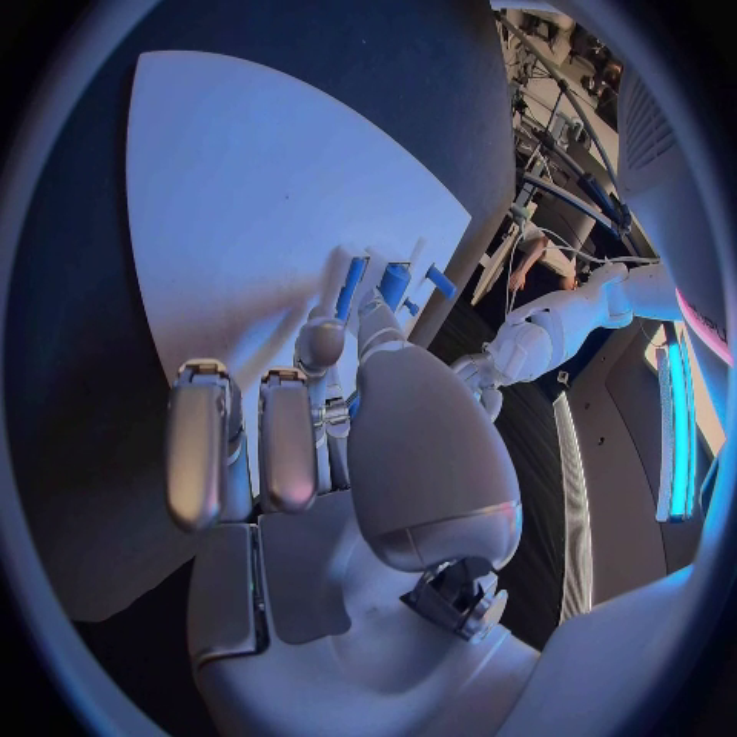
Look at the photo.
which farther the point at 183,330 or the point at 290,235 = point at 290,235
far object the point at 442,206 vs the point at 416,198 = point at 442,206
Euclidean distance the point at 183,330 to the point at 416,198 (inches) = 7.5
the point at 423,183 range from camera (inches) = 5.9
